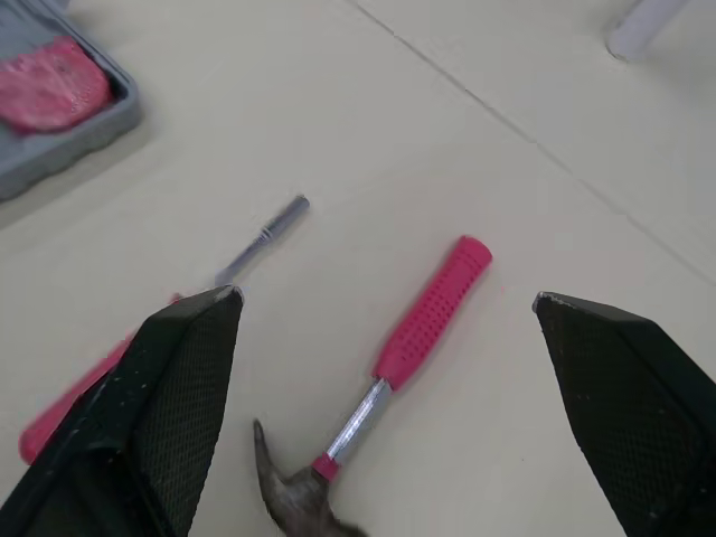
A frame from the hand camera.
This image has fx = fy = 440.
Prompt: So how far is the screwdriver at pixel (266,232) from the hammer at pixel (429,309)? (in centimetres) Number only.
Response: 9.7

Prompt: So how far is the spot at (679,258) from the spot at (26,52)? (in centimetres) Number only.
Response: 43.5

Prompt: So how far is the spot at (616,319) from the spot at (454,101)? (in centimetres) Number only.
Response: 28.3

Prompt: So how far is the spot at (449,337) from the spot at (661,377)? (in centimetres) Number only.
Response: 17.4

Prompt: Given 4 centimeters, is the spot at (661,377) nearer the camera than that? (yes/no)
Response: no

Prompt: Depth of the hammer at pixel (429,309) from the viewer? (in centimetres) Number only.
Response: 22.9

